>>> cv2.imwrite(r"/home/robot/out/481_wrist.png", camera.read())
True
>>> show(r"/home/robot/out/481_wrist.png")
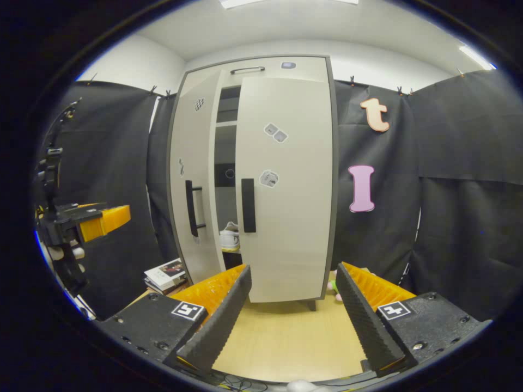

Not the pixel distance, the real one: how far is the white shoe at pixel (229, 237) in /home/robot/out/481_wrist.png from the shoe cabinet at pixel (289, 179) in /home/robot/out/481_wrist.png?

Around 270 mm.

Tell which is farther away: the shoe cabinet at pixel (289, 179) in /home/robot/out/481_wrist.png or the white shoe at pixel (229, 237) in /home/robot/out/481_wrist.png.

The white shoe.

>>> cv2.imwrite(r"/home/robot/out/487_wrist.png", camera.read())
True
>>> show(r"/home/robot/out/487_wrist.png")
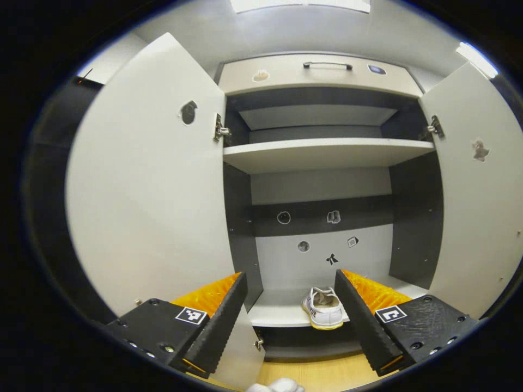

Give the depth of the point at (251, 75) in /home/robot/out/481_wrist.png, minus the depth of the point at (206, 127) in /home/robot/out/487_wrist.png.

181 mm.

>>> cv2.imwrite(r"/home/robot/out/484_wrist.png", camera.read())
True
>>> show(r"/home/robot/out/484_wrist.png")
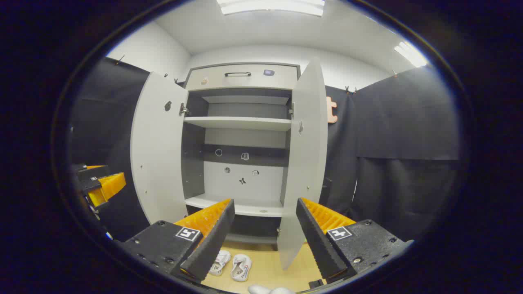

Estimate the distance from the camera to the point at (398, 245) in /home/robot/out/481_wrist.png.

Around 875 mm.

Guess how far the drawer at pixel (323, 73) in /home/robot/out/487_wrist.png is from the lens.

Around 269 mm.

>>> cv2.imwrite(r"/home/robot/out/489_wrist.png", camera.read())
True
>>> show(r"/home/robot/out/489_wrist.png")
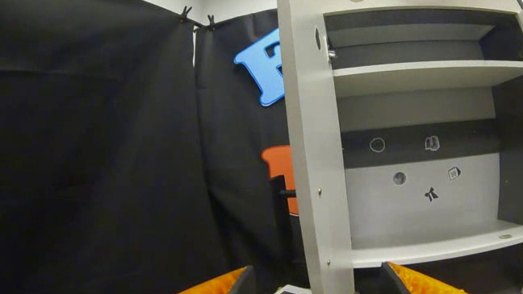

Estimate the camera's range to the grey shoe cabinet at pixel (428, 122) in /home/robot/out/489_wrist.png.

Around 565 mm.

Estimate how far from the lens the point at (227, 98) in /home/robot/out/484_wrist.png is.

Around 639 mm.

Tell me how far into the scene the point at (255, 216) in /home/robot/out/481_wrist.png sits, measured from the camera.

Around 431 mm.

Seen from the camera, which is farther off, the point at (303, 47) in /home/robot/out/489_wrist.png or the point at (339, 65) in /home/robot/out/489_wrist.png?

The point at (339, 65) in /home/robot/out/489_wrist.png.

